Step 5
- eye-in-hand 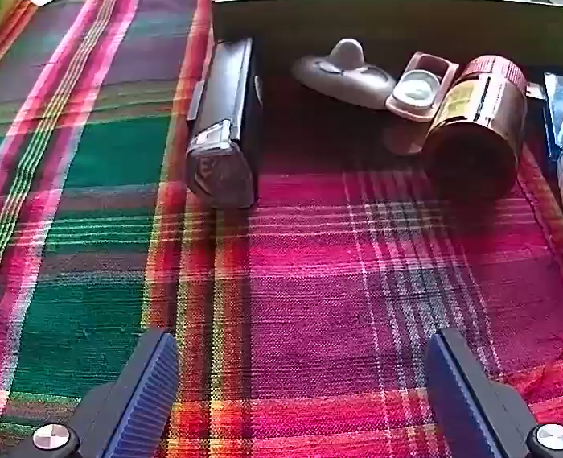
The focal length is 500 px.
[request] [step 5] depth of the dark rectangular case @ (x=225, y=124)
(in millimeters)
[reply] ~143 mm
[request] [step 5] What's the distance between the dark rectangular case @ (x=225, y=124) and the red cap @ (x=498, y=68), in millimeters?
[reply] ~99 mm
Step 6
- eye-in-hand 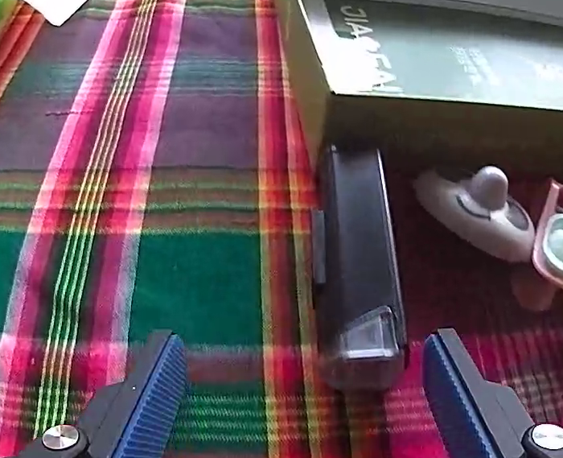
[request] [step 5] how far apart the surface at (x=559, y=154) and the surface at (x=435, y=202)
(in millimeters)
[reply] ~51 mm
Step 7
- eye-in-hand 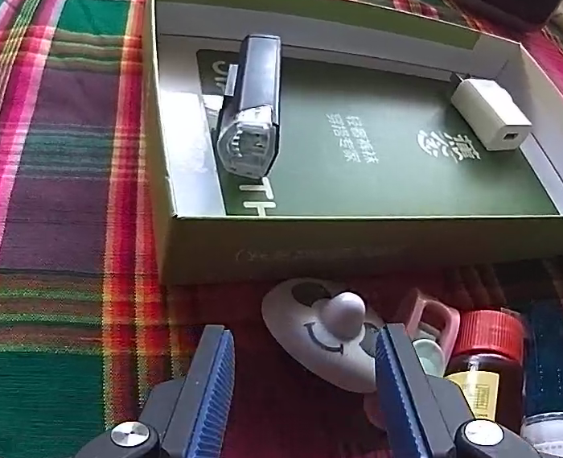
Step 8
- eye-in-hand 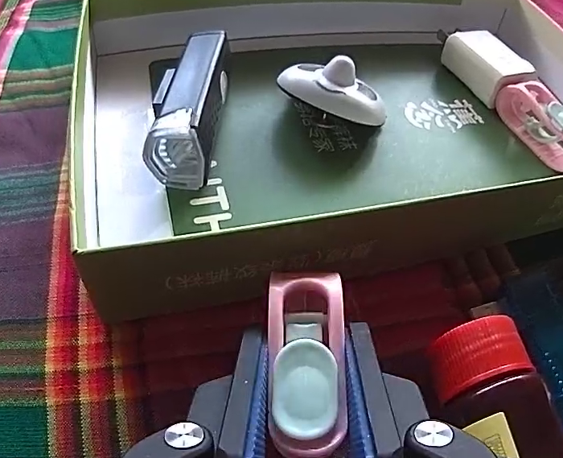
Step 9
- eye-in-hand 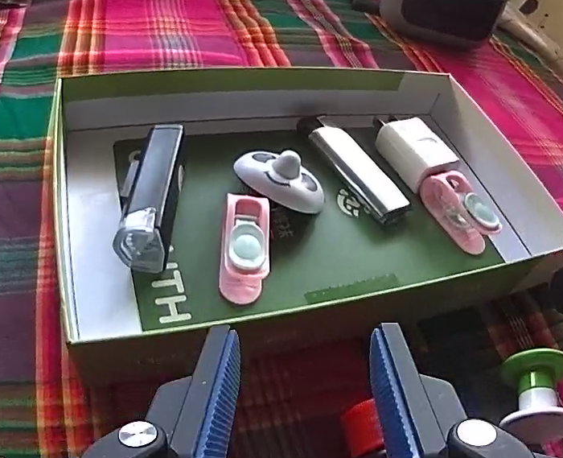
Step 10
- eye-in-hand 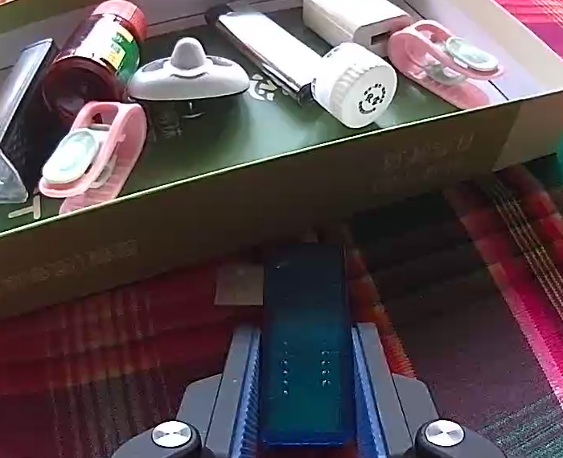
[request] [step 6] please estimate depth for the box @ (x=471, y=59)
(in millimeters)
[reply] ~225 mm
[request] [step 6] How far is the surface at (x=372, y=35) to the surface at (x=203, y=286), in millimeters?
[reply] ~157 mm
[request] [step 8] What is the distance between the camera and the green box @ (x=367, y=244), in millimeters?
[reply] ~140 mm
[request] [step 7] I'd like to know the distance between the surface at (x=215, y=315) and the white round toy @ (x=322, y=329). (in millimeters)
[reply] ~37 mm
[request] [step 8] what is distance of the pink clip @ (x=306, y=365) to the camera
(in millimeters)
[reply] ~105 mm
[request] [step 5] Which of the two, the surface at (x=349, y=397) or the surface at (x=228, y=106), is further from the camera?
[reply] the surface at (x=228, y=106)
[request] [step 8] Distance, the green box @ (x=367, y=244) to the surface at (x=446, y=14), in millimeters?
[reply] ~182 mm
